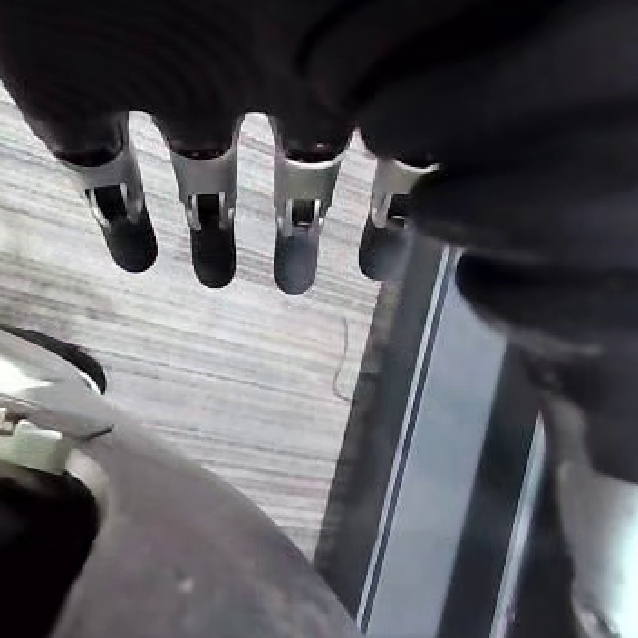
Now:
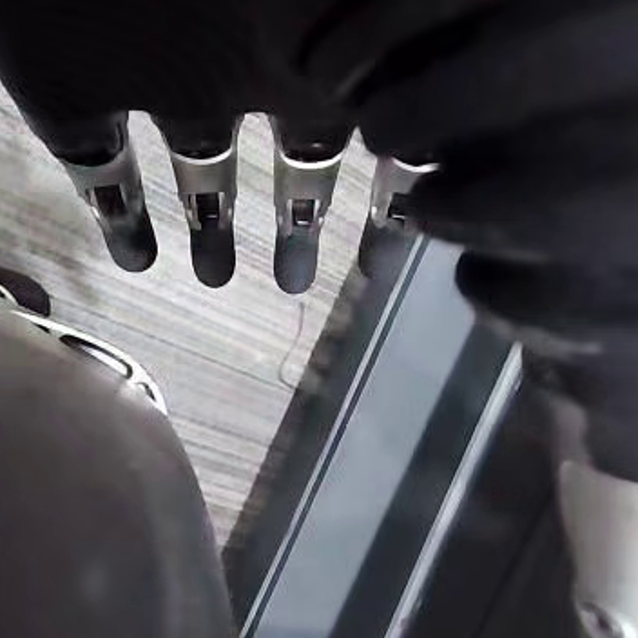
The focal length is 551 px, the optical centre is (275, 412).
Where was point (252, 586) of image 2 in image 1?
[351, 604]
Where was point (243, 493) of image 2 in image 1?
[320, 512]
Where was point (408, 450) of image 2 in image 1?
[478, 439]
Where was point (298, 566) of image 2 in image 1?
[392, 571]
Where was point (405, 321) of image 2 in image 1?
[450, 315]
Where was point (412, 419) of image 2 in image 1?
[475, 408]
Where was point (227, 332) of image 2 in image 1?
[278, 359]
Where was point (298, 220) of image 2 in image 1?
on the gripper
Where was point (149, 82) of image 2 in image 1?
on the gripper
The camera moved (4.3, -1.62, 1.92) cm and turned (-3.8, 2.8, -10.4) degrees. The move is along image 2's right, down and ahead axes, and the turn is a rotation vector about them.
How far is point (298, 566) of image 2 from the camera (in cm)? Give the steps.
Match in image 1: (392, 571)
Lens distortion: small
Corrected for the turn = (392, 571) rotated by (3.8, -2.8, 10.4) degrees = (336, 547)
Parallax in x = 336 - 298 = 38 px
Pixels from centre = 336 - 275 = 61 px
Depth = (focal length * move right - pixels from centre * move ahead) / parallax = (551 * 4.3 - 61 * 1.92) / 38 = (2369.3 - 117.12) / 38 = 2252.18 / 38 = 59.3 cm
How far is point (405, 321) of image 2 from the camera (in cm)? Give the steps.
Match in image 1: (450, 315)
Lens distortion: small
Corrected for the turn = (450, 315) rotated by (3.8, -2.8, 10.4) degrees = (441, 310)
Parallax in x = 441 - 405 = 36 px
Pixels from centre = 441 - 275 = 166 px
Depth = (focal length * move right - pixels from centre * move ahead) / parallax = (551 * 4.3 - 166 * 1.92) / 36 = (2369.3 - 318.72) / 36 = 2050.58 / 36 = 57.0 cm
